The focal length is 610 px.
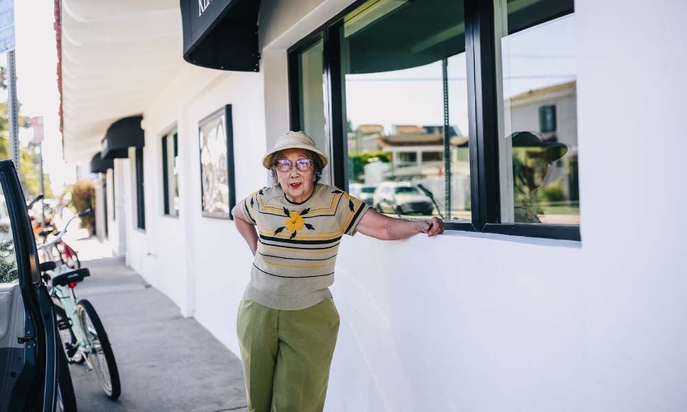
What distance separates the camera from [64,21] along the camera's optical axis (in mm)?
5242

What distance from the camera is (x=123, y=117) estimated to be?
11328 mm

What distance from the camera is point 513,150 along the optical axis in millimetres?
2678

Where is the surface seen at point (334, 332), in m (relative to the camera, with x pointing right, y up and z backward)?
(-0.04, -0.58, -2.80)

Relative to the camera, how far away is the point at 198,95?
6840 mm

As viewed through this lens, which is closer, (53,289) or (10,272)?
(10,272)

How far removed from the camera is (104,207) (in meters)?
23.4

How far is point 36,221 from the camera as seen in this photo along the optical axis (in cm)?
1001

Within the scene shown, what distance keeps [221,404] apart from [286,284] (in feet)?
6.89

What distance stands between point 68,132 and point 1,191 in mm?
10590

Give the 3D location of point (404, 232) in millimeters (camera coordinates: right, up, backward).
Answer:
(270, -117, -2711)

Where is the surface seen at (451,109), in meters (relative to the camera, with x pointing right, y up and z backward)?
(1.53, 1.38, -8.71)

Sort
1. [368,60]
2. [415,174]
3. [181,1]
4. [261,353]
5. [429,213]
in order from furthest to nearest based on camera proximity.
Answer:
[415,174]
[429,213]
[368,60]
[181,1]
[261,353]

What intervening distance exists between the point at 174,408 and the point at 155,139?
6.47 m

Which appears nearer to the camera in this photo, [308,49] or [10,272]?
[10,272]

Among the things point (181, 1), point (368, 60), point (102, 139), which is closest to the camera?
point (181, 1)

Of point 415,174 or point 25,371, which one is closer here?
point 25,371

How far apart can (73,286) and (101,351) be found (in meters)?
0.54

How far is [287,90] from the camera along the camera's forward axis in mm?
4633

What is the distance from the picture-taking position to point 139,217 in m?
12.8

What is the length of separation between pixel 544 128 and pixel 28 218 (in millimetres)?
9979

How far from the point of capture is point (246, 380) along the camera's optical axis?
110 inches

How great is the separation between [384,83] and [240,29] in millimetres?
3373
